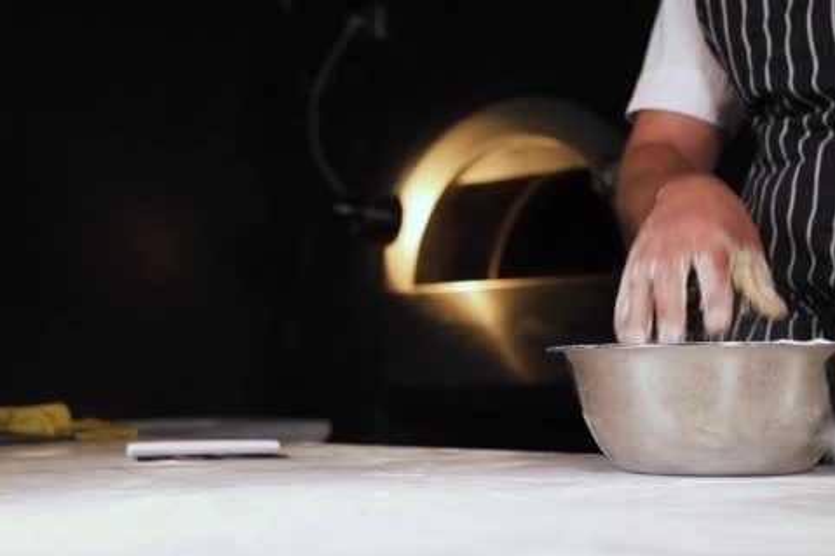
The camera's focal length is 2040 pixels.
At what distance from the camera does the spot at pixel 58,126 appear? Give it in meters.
3.843 meters
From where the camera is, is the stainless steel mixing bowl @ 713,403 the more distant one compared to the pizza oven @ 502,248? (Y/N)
N
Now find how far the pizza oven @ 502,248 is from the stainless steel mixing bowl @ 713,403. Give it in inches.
76.3 inches
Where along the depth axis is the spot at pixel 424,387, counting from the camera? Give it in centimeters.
387.2 centimeters
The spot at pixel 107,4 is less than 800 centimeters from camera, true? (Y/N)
Y
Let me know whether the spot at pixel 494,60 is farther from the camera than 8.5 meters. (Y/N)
N
